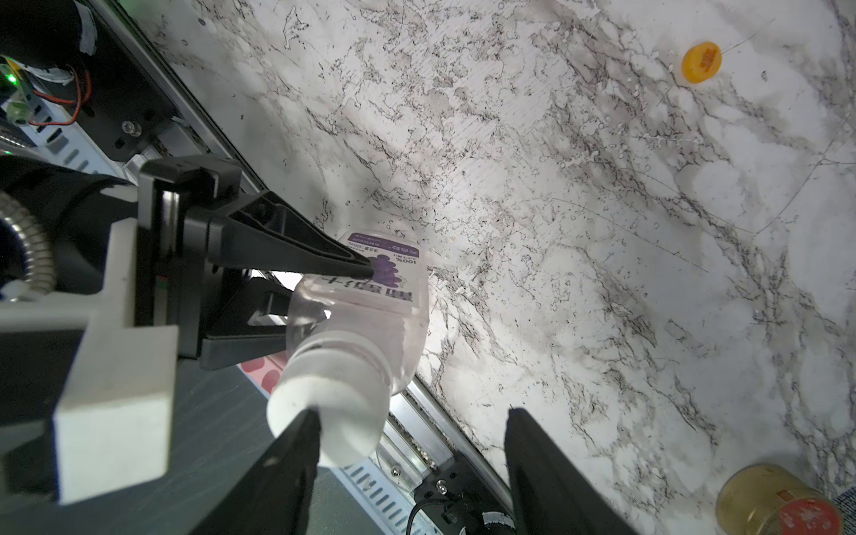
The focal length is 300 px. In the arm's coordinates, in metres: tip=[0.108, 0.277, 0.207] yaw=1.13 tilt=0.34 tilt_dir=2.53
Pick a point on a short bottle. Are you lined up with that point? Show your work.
Short bottle: pixel (366, 305)
Where the gripper would land: (413, 364)
Error right in the picture ~ -0.024 m
Error up in the picture ~ 0.022 m
Picture right, in the arm's axes = (cos(yaw), sin(yaw)) = (cos(1.13), sin(1.13)) = (0.427, 0.904)
Picture up, in the arm's axes = (-sin(yaw), cos(yaw)) = (-0.904, 0.427)
Move = error right * picture right + error up * picture up = -0.024 * (0.427, 0.904) + 0.022 * (-0.904, 0.427) = (-0.030, -0.012) m
Goal = tip + move = (0.108, 0.277) + (-0.030, -0.012) = (0.078, 0.265) m
Distance to move = sqrt((-0.030)**2 + (-0.012)**2) = 0.032 m
Lined up (within 0.02 m)? 0.032 >= 0.02, so no
